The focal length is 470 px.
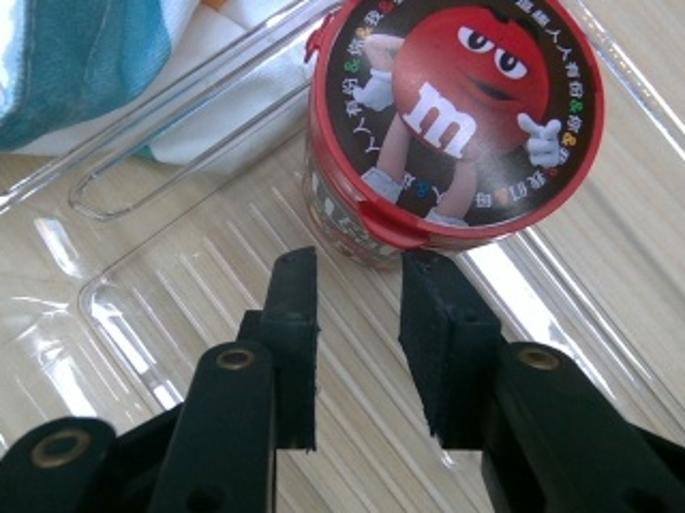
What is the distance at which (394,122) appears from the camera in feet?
0.331

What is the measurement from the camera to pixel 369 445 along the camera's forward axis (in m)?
0.171

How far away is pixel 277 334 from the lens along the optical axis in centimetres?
7.5

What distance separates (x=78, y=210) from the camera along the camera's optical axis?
0.551 ft

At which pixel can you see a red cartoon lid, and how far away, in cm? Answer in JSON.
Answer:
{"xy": [450, 118], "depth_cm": 10.2}

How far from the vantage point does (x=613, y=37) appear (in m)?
0.203

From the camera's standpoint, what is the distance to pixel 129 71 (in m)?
0.124

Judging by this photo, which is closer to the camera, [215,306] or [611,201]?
[215,306]

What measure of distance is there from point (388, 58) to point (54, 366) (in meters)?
0.152

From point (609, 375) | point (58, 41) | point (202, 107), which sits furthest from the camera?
point (609, 375)

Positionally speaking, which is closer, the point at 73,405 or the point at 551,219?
the point at 73,405

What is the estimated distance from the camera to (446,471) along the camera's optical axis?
0.173 metres

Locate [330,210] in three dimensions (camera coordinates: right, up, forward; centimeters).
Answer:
(-0.3, 1.1, 11.0)

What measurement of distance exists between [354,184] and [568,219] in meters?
0.126

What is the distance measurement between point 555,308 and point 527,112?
0.105 metres

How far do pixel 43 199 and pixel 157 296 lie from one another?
0.056m

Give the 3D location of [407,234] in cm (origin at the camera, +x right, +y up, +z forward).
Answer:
(1.4, 0.5, 10.5)

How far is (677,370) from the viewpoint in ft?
0.618
